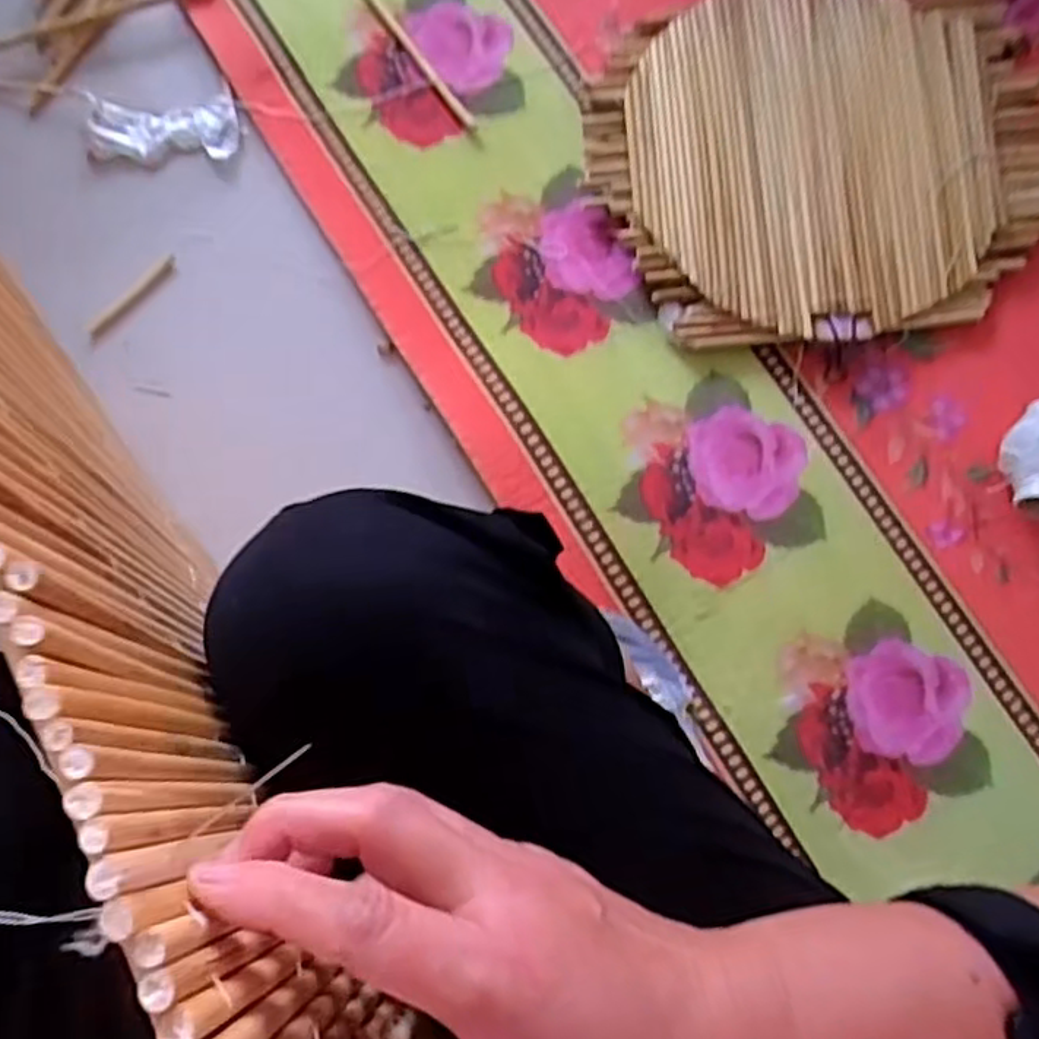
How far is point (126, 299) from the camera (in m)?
0.769
